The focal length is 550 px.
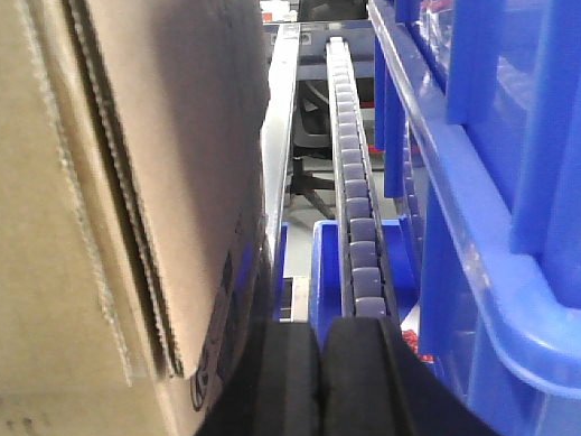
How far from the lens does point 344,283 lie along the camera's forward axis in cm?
46.6

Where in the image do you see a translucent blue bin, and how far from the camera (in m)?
(539,178), 0.163 m

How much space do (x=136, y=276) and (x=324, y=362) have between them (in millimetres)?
85

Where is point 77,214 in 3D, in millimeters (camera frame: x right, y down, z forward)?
(-55, -1, 147)

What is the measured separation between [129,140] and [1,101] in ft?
0.10

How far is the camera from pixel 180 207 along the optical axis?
19.4 cm

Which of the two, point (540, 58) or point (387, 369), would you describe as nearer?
point (387, 369)

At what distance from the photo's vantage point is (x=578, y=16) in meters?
0.14

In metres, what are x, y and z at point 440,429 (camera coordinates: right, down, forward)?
(0.020, 0.028, 0.075)

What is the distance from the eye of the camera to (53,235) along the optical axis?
14.9 cm

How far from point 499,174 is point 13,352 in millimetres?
173

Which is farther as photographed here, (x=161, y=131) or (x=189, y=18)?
(x=189, y=18)

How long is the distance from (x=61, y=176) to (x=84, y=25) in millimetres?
38

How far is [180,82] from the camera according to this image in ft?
0.70

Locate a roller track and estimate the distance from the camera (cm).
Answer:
[355,167], 62.7 cm

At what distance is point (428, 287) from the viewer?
320mm

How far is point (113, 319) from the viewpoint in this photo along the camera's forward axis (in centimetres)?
16.3

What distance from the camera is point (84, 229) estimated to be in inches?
5.88

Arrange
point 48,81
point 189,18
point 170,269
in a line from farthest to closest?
1. point 189,18
2. point 170,269
3. point 48,81
